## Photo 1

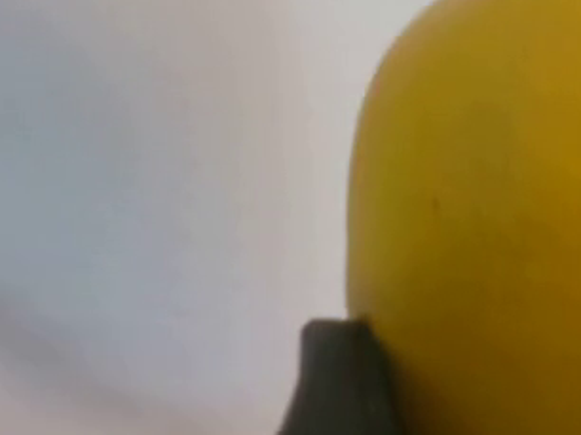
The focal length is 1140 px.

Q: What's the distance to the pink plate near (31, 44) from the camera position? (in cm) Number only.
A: 20.5
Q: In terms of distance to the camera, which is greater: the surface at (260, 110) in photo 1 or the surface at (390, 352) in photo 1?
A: surface at (260, 110) in photo 1
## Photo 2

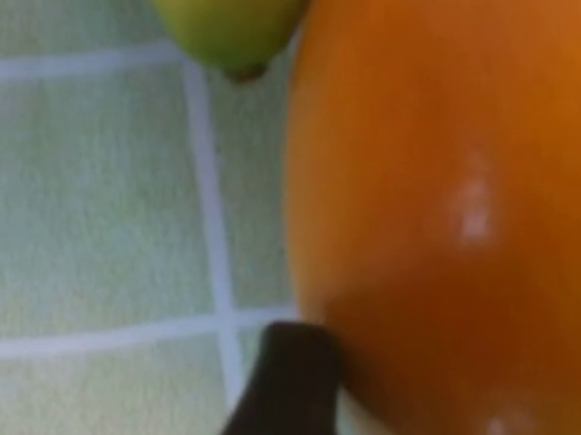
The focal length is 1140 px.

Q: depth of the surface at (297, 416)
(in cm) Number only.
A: 9.2
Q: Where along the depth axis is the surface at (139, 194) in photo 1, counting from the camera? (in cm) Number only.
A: 21.3
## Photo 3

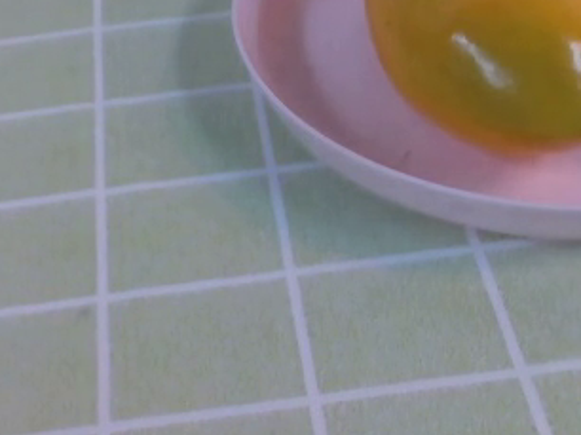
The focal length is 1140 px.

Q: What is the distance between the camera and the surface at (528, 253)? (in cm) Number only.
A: 29.6
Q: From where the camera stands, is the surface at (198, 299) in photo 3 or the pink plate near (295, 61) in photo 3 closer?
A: surface at (198, 299) in photo 3
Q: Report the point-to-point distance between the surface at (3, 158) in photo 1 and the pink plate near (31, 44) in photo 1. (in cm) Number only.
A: 2.2
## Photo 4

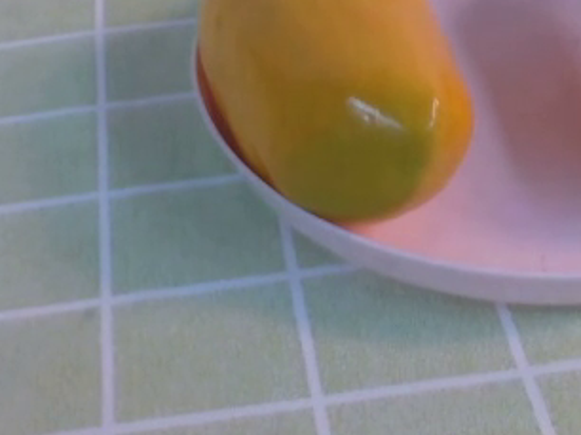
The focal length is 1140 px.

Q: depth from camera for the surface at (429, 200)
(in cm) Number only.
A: 30.9
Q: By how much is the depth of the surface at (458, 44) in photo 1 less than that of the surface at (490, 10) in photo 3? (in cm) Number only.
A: 17.8
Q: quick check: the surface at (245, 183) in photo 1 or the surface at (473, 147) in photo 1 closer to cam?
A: surface at (473, 147) in photo 1
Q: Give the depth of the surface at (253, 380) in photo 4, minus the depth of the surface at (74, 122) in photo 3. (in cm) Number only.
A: -7.2
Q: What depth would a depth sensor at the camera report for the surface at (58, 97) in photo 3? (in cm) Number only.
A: 35.5
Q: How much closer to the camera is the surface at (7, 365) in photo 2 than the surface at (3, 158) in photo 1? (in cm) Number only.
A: 5.1
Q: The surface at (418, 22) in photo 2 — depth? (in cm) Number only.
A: 10.2
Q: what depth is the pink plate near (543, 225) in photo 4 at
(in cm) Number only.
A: 29.8
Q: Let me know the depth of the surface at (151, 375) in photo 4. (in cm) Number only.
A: 27.6
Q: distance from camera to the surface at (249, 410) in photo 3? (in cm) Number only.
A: 26.6
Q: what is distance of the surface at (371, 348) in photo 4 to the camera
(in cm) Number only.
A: 27.8
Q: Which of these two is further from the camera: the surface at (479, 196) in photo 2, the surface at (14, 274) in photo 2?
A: surface at (14, 274) in photo 2
